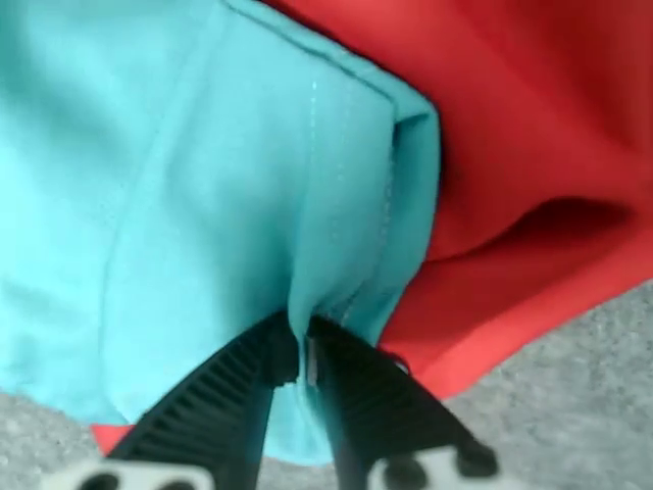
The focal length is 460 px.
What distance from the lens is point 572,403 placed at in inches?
6.36

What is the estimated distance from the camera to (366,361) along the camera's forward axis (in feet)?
0.349

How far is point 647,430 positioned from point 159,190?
0.174 m

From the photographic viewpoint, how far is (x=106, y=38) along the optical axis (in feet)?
0.323

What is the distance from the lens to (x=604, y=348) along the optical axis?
15.4cm

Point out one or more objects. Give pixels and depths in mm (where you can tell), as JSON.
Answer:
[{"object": "teal shirt", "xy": [184, 184], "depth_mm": 99}, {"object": "red shirt", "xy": [551, 123]}]

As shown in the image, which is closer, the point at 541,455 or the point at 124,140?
the point at 124,140

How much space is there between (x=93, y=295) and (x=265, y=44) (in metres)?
0.072

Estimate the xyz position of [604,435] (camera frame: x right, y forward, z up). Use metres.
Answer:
(0.098, 0.162, -0.066)

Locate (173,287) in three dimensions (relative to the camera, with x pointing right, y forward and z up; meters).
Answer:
(-0.036, 0.109, -0.010)

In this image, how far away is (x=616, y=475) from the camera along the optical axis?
0.164m

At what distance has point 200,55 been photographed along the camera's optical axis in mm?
92

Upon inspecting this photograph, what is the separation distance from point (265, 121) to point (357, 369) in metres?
0.058

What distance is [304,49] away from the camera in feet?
0.291

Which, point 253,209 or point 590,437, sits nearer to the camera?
point 253,209

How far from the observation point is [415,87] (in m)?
0.091

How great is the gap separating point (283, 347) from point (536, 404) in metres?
0.103

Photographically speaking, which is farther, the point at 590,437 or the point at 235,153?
the point at 590,437
